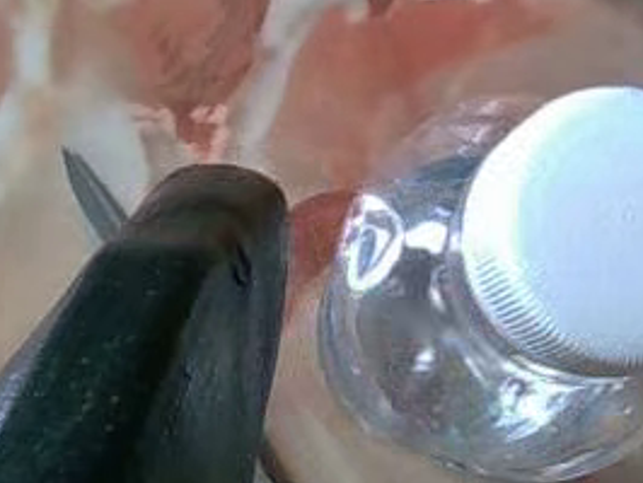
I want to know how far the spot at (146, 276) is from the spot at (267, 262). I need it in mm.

around 21mm

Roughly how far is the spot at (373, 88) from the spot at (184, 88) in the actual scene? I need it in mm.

around 46mm

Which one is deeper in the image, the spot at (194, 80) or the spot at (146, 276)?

the spot at (194, 80)

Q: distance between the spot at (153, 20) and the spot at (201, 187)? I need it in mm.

around 160mm

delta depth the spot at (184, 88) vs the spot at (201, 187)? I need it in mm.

around 147mm

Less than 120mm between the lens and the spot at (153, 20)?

no

